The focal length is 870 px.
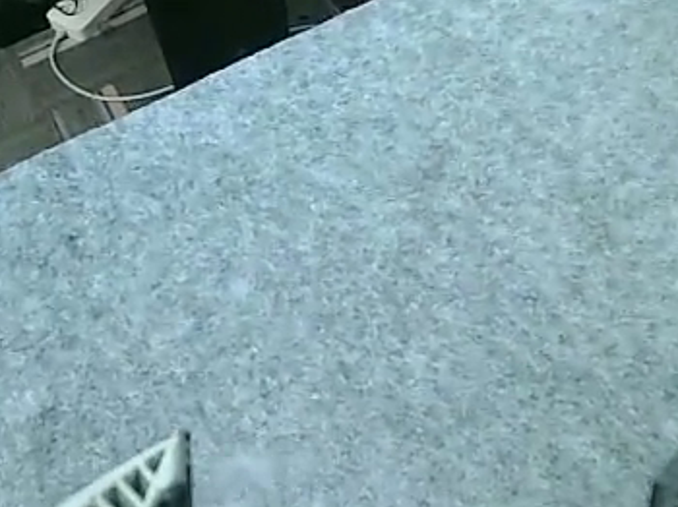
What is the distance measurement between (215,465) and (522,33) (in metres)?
0.235

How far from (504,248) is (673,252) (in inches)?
2.43

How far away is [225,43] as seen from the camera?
4.230ft

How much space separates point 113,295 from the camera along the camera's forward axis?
1.173ft

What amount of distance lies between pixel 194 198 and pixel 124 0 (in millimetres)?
1293

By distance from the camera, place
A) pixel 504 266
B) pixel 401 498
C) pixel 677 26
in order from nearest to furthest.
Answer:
pixel 401 498
pixel 504 266
pixel 677 26

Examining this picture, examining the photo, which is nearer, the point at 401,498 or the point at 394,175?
the point at 401,498

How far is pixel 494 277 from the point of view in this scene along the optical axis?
0.343m

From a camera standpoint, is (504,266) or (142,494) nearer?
(142,494)

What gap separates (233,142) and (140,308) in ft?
0.294

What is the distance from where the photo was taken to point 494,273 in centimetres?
34.4

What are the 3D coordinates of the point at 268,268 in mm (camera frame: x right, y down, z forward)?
(-29, 6, 357)

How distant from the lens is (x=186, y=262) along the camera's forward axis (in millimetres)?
362

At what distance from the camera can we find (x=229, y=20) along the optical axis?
4.145 ft

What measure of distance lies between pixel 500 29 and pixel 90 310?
0.222m

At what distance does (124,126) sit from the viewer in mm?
406

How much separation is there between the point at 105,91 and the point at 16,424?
123.4 centimetres

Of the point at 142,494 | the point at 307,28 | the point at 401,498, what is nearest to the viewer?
the point at 142,494

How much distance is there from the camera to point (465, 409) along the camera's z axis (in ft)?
1.038

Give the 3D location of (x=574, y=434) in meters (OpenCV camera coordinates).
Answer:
(0.082, 0.063, 0.308)

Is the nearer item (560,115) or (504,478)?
(504,478)

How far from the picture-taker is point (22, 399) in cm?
33.7

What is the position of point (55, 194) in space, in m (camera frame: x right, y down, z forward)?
(-0.128, -0.027, 0.388)
